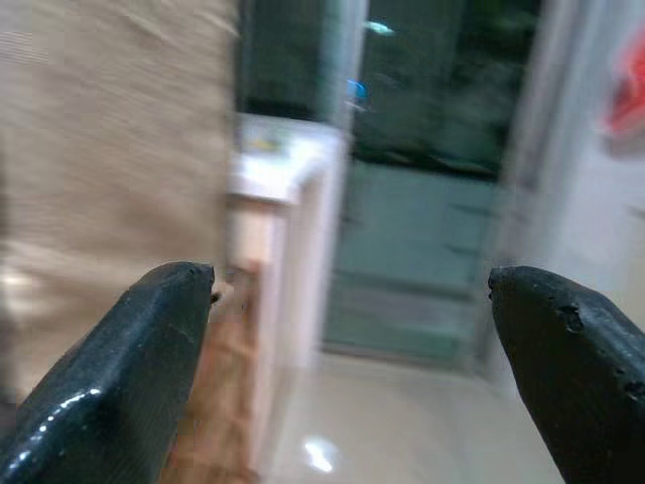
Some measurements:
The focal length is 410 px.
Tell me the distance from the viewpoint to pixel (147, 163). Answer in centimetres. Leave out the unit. 31.4
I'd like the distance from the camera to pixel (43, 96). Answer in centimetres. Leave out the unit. 22.6
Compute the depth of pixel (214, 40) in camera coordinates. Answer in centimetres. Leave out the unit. 40.6
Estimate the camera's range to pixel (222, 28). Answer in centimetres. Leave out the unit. 42.3
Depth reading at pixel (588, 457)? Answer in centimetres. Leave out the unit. 6.9
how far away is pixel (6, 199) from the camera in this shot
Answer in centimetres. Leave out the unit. 22.7
